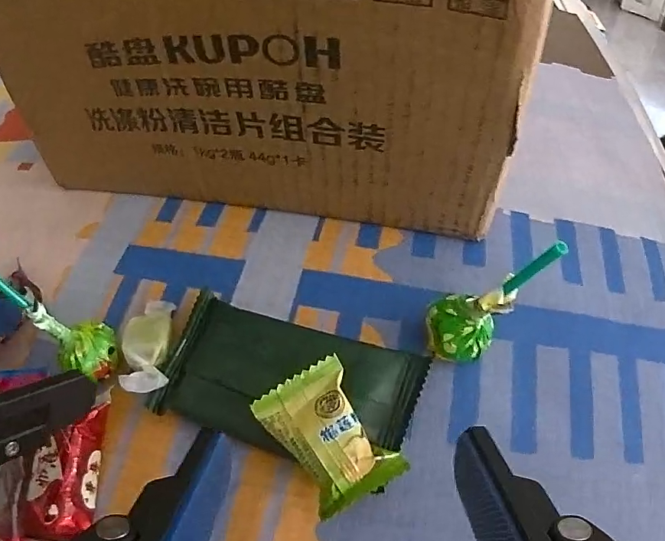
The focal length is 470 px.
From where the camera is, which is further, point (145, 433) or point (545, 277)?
point (545, 277)

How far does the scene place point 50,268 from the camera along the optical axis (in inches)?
8.14

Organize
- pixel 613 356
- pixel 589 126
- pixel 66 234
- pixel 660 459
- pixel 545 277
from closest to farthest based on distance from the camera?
pixel 660 459
pixel 613 356
pixel 545 277
pixel 66 234
pixel 589 126

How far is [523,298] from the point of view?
0.612 feet

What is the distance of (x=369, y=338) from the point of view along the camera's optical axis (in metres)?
0.178

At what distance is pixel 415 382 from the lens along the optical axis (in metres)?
0.160

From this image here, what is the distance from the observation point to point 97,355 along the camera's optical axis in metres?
0.157

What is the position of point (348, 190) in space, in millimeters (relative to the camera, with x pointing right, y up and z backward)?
(7, 33, -196)

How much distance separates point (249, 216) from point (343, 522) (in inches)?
5.55

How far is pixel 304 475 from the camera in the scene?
0.481 ft

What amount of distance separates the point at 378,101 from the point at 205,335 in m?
0.104

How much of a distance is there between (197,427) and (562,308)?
15.4 centimetres

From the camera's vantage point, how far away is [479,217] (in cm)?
18.9

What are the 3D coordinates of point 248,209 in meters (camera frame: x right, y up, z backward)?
(-0.040, 0.029, -0.222)

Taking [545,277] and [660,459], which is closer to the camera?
[660,459]

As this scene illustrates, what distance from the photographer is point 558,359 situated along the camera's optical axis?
168 mm

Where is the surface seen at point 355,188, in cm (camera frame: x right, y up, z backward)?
(0.9, 3.4, -19.4)

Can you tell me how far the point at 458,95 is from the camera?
144 millimetres

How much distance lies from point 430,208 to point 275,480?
122 millimetres

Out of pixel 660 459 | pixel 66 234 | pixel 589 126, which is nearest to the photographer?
pixel 660 459

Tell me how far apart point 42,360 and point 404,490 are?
0.158 metres

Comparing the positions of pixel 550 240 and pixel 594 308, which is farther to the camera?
pixel 550 240

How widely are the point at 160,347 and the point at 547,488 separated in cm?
14.7
